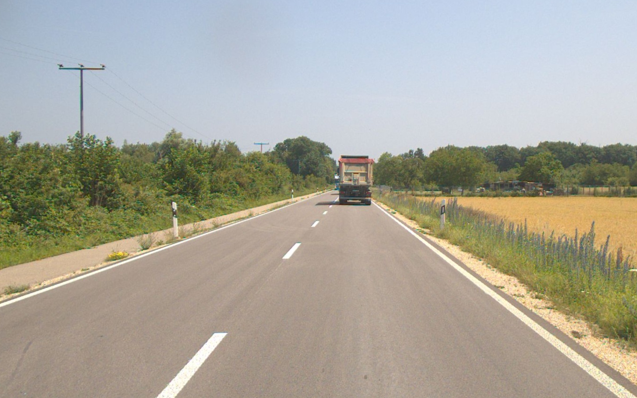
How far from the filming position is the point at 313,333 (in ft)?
25.7

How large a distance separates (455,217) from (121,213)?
541 inches

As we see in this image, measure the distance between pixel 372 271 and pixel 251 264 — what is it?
269 cm

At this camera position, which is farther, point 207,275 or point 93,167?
point 93,167

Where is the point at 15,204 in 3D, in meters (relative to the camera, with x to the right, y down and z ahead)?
(-9.72, 0.17, 25.17)

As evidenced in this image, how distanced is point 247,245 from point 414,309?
430 inches

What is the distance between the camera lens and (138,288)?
39.4 feet

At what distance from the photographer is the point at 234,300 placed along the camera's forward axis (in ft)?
33.8

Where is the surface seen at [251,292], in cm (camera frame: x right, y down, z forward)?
(-95, 127, 1091)

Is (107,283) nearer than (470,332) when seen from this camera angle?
No

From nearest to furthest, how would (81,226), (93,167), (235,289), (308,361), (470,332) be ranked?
(308,361) < (470,332) < (235,289) < (81,226) < (93,167)

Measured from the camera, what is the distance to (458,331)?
801 centimetres

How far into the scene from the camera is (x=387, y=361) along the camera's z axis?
6671 millimetres

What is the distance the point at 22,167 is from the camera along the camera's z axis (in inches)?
1016

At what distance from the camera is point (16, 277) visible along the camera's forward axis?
16254mm

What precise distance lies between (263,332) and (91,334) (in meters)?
1.81

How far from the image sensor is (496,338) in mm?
7622

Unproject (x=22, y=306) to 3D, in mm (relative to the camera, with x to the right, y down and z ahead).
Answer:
(-3999, 1386, 10599)

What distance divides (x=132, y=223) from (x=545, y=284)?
2225cm

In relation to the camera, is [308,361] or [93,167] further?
[93,167]

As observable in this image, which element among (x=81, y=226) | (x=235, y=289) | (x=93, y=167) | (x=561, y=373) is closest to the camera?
(x=561, y=373)

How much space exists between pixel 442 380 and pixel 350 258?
9844 mm

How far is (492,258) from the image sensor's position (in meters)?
16.3
